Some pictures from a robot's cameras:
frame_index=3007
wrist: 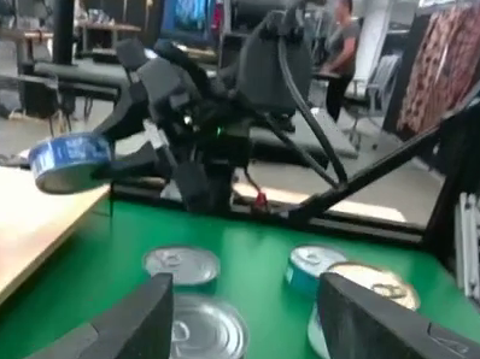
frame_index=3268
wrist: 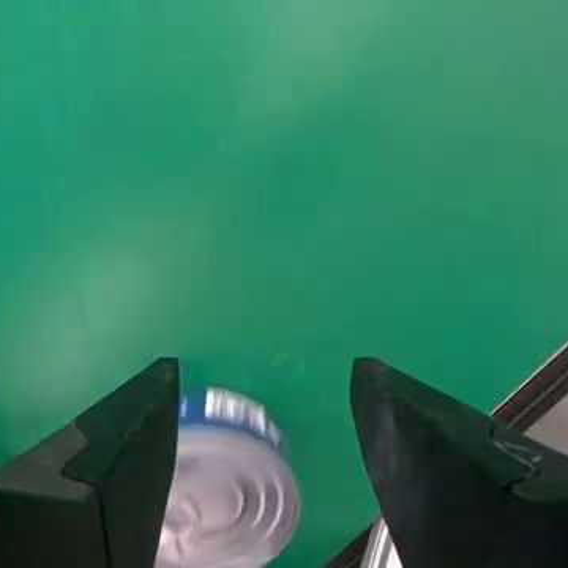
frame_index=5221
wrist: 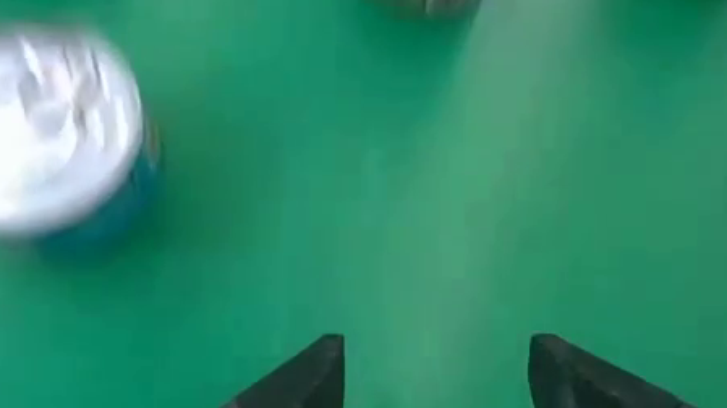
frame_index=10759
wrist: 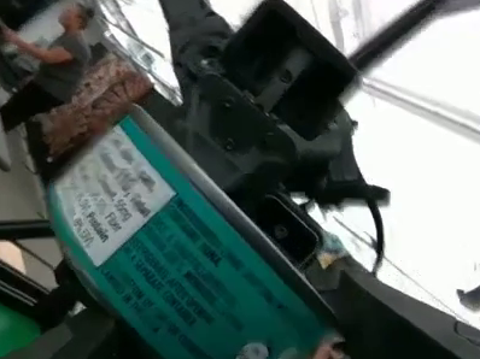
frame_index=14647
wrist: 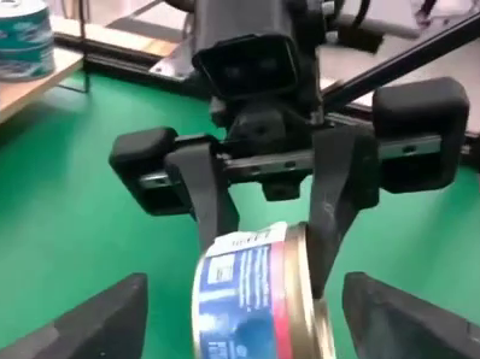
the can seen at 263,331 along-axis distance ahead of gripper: 1.2 centimeters.
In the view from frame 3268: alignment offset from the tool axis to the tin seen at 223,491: Left by 0.9 centimeters, down by 10.4 centimeters.
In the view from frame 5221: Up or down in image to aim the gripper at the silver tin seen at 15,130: Up.
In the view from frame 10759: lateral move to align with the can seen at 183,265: Left by 1.6 centimeters.
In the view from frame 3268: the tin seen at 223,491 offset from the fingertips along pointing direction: 8.3 centimeters.
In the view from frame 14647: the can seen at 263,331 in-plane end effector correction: Right by 0.7 centimeters, down by 2.3 centimeters.
